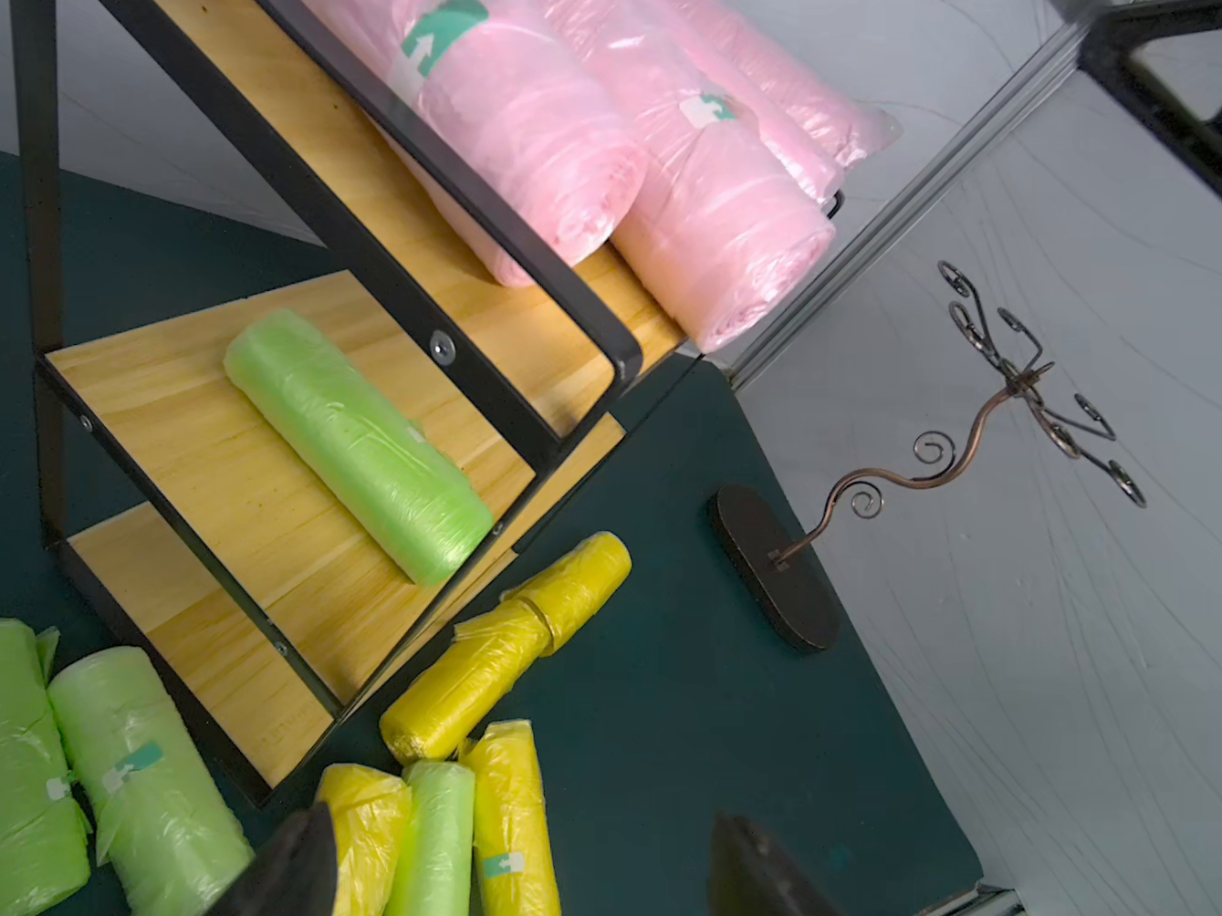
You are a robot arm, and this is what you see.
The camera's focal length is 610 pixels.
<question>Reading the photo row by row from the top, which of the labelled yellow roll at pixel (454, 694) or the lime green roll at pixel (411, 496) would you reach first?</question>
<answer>the lime green roll</answer>
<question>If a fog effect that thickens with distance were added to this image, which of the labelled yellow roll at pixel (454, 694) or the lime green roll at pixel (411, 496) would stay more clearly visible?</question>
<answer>the lime green roll</answer>
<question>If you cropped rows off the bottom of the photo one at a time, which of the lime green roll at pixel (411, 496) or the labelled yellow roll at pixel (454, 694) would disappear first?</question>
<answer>the labelled yellow roll</answer>
